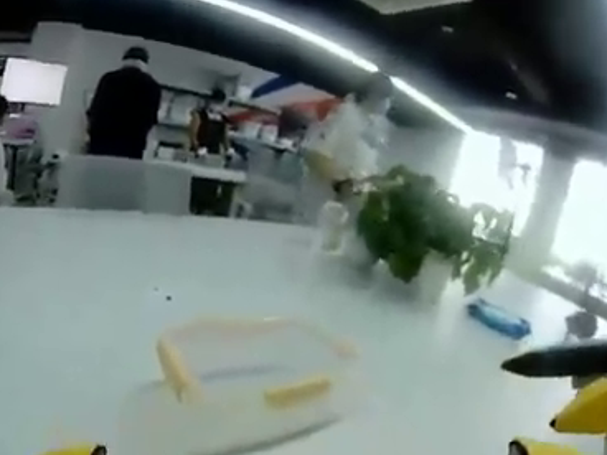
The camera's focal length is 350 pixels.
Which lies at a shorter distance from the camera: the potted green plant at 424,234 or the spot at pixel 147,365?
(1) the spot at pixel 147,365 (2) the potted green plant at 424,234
1
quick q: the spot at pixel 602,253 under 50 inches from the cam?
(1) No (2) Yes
1
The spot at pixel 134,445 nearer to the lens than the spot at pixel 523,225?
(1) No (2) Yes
2
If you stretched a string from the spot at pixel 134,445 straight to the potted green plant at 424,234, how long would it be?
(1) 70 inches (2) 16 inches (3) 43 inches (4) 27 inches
4
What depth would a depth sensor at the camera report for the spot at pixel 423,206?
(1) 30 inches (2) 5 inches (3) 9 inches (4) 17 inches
1
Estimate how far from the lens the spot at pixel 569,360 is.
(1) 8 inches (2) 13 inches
1
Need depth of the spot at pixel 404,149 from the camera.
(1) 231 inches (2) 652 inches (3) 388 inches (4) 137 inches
1
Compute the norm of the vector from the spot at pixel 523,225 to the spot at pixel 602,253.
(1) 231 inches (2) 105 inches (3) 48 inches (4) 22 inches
3
